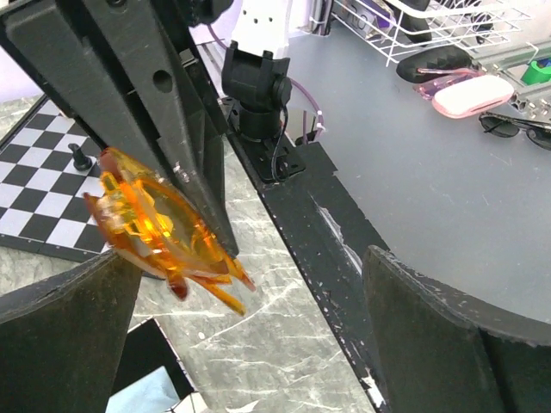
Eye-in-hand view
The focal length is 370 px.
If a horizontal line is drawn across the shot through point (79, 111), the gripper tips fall below it.
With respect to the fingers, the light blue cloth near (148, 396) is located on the left.
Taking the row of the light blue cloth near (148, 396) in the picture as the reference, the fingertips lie above it.
